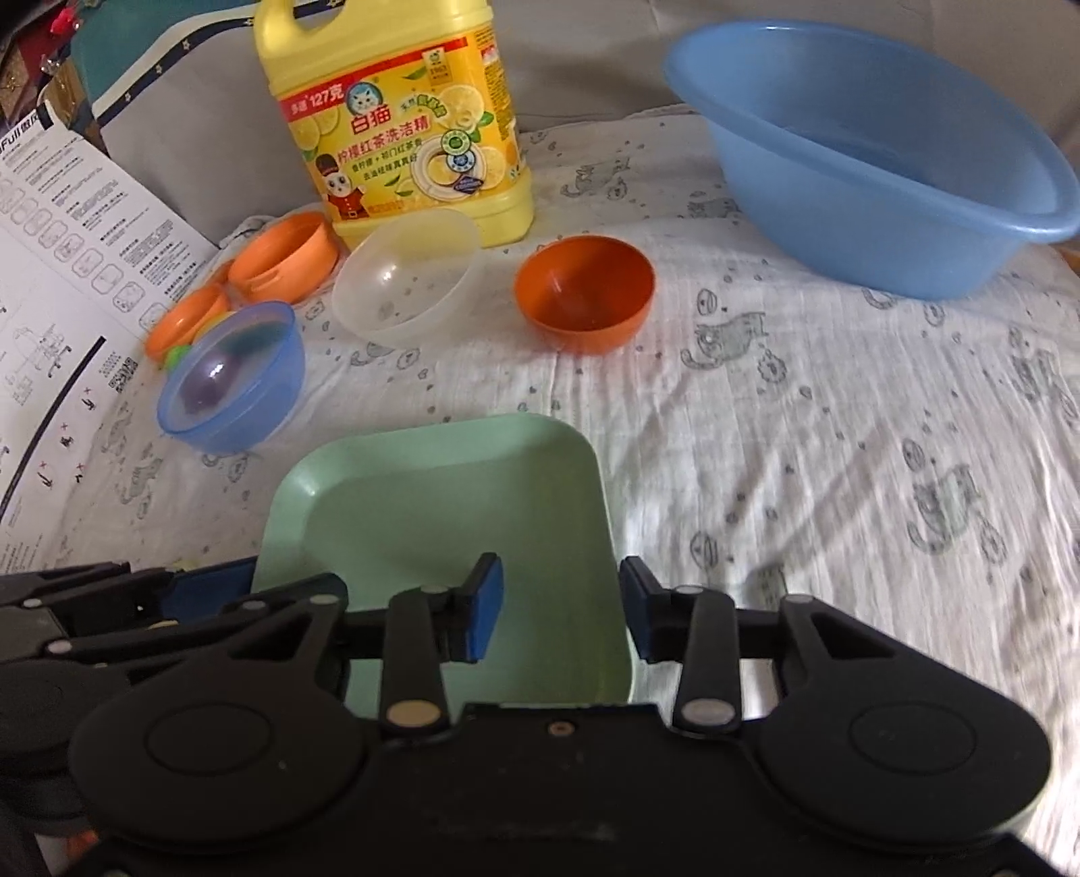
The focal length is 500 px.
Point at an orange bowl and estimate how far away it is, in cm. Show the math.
Pixel: (582, 291)
Edge pixels: (515, 281), (650, 306)
Size in pixels = sqrt((650 - 515)^2 + (306 - 281)^2) = 137 px
Real size: about 6.5 cm
Depth = focal length * real size / size in pixels = 500 * 6.5 / 137 = 23.7 cm
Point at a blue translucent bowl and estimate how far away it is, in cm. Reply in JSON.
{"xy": [234, 370], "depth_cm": 26.3}
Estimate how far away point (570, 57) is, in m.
0.321
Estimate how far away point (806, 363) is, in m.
0.218
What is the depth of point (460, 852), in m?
0.035
